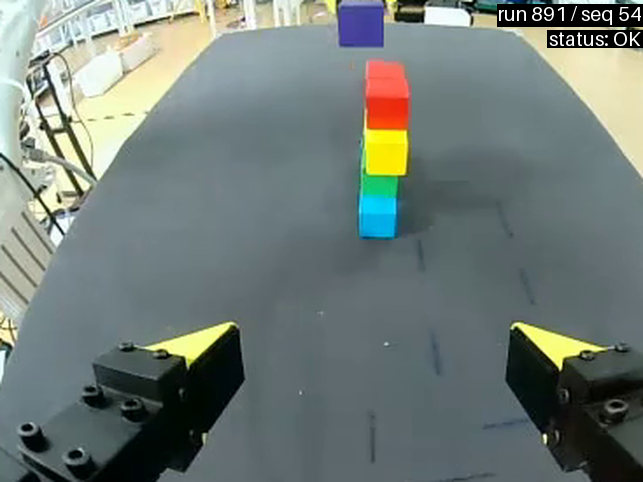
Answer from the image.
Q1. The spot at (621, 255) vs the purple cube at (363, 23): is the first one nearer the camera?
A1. no

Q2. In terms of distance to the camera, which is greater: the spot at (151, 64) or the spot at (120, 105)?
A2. the spot at (151, 64)

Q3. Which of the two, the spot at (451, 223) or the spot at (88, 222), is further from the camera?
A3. the spot at (88, 222)

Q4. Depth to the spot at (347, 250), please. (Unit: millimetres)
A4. 307mm

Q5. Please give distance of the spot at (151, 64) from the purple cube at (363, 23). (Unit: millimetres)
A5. 3385mm

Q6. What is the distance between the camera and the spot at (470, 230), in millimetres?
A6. 306mm

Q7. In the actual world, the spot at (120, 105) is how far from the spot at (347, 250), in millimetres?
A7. 2736mm

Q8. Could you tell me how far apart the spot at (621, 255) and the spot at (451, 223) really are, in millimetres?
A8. 172mm

